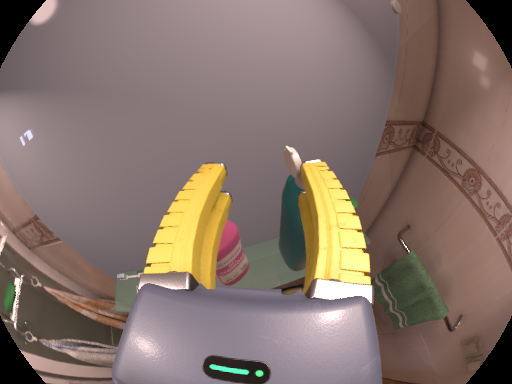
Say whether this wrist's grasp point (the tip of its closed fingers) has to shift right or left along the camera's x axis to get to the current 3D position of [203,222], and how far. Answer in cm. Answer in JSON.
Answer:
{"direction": "left", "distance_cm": 3.7}

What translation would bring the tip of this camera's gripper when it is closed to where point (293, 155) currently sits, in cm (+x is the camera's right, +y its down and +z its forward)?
(2.9, -2.9, 0.9)

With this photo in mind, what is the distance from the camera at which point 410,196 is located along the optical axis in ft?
1.27

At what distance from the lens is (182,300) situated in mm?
47

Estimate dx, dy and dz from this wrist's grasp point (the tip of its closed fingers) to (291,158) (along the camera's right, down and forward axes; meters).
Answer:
(0.027, -0.026, 0.011)

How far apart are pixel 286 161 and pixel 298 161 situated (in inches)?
0.96

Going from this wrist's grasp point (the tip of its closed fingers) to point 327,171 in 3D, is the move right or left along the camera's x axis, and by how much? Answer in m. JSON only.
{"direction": "right", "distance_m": 0.045}

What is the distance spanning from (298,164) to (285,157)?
24 millimetres

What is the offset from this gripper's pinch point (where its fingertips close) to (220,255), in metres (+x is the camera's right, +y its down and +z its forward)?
(-0.053, 0.088, 0.064)

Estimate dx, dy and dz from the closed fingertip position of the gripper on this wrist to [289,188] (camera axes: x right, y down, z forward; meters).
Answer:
(0.035, 0.001, 0.063)

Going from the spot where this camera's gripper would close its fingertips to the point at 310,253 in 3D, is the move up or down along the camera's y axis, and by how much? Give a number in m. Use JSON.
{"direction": "down", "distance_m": 0.043}

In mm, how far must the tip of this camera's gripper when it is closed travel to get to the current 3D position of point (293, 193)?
67

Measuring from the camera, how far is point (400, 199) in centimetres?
43.0

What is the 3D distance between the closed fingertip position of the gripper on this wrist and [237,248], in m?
0.13

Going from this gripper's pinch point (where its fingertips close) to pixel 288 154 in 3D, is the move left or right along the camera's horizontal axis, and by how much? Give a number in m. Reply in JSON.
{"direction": "right", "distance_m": 0.025}

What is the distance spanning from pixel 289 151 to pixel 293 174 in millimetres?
27

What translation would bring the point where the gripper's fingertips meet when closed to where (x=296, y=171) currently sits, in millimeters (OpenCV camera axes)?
(32, -14, 13)

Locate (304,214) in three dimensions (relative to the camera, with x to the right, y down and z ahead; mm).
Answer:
(37, 17, 127)

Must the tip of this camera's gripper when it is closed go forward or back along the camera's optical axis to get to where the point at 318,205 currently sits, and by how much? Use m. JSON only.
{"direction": "back", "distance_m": 0.057}

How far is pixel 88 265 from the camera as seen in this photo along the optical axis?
269 mm
